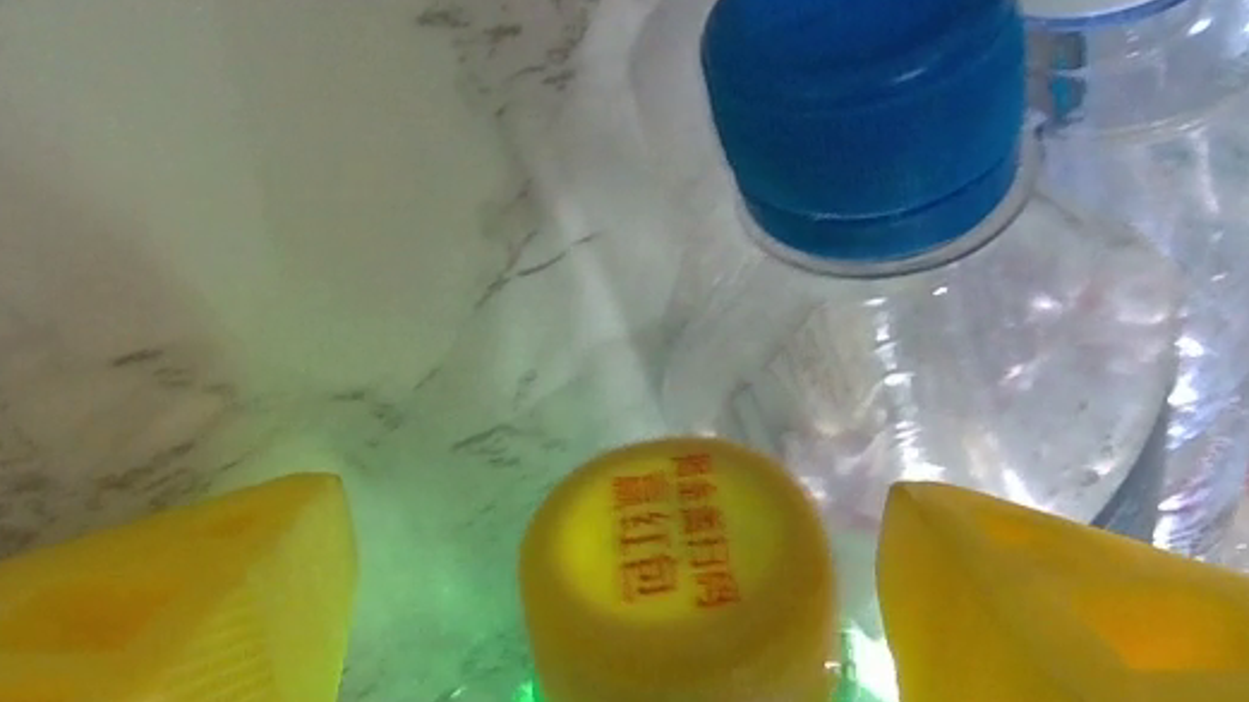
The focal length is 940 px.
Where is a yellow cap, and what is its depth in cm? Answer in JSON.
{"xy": [677, 578], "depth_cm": 7.7}
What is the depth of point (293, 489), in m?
0.087
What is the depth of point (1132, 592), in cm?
7.0
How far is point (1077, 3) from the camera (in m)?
0.117
